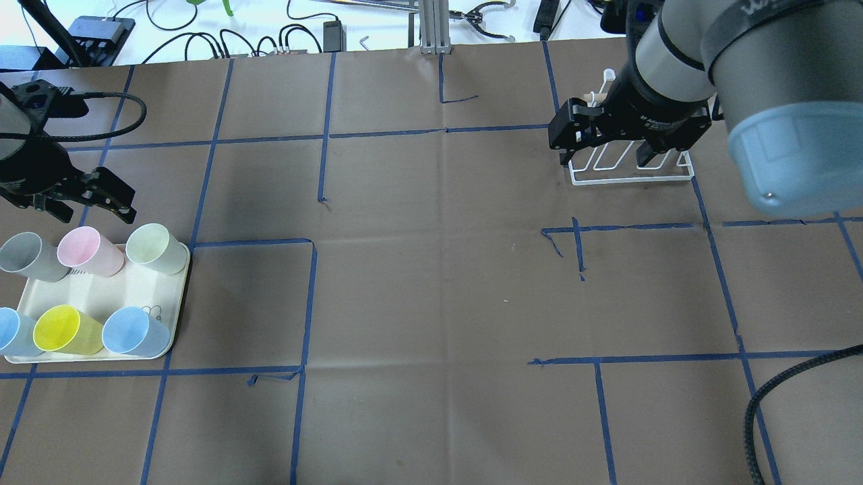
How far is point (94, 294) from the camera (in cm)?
87.2
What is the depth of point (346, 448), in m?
0.743
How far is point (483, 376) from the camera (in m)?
0.774
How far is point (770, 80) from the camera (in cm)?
25.3
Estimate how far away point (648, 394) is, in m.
0.748
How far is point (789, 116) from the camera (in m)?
0.245
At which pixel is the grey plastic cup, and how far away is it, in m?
(25, 254), 0.856 m
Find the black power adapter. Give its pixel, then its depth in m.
(334, 32), 1.216 m
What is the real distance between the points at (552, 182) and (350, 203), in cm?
39.7
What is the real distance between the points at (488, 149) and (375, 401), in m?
0.526
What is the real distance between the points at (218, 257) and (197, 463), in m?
0.355
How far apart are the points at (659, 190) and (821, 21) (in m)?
0.692
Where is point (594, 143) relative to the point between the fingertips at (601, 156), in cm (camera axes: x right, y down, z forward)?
-3.0, -0.2, -6.7
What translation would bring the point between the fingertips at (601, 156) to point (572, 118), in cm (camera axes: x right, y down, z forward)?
-6.4, -1.9, -10.0
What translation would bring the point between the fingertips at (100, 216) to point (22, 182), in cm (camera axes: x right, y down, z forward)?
1.1, -3.0, -13.7
